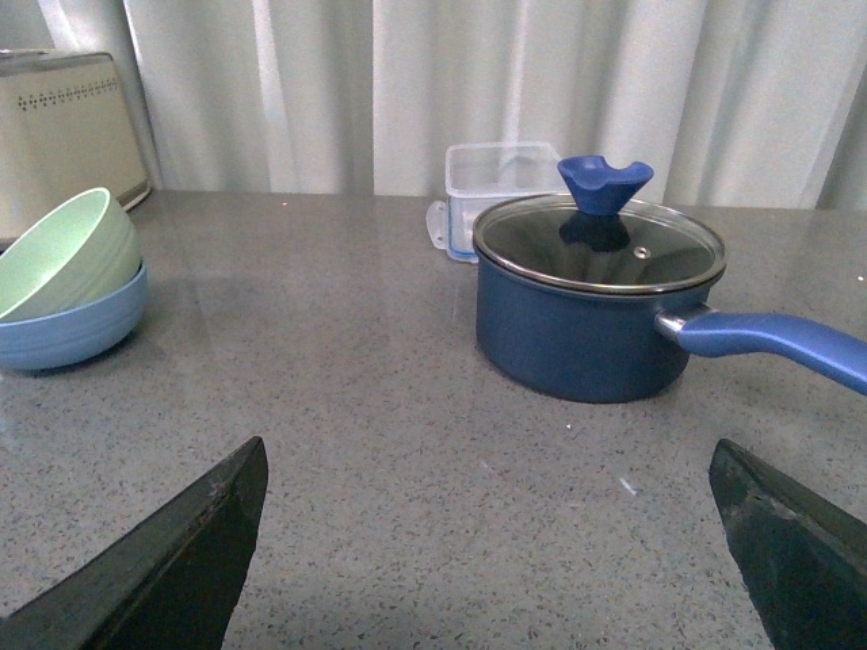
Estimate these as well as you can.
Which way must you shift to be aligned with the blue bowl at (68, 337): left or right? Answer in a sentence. With respect to the fingers, the blue bowl is located on the left.
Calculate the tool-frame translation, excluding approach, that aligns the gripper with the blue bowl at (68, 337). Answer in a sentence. Move the gripper 25.4 cm to the left and 11.4 cm down.
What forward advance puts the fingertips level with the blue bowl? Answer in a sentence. Along the tool axis, the blue bowl sits beyond the tool tip by 23.2 cm.
